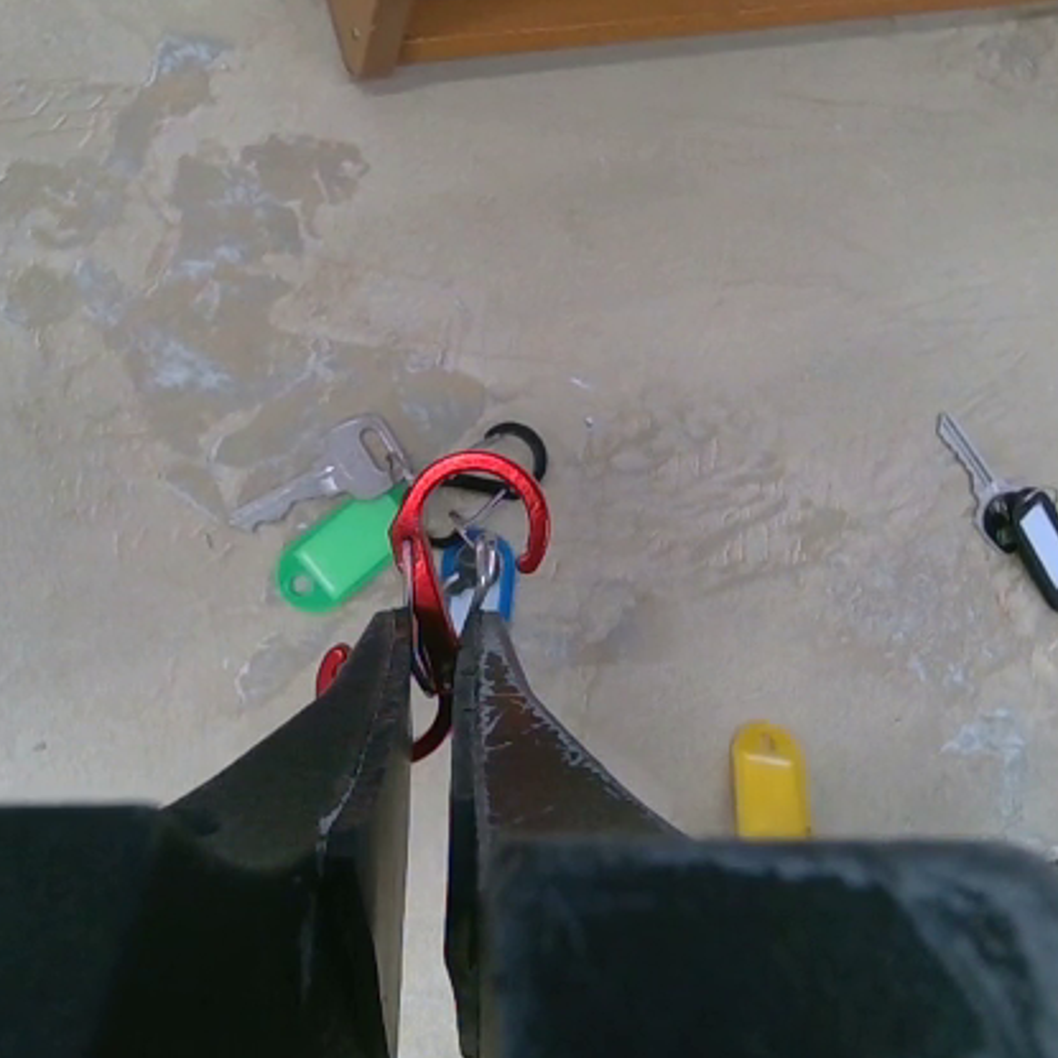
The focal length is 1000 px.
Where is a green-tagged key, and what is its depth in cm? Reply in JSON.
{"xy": [340, 554], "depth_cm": 28.5}
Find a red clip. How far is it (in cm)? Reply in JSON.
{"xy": [437, 638], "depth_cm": 13.0}
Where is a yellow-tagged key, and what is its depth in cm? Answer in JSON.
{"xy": [771, 766], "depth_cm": 30.3}
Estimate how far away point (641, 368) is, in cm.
32.5
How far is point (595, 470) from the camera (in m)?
0.31
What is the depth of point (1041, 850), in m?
0.33
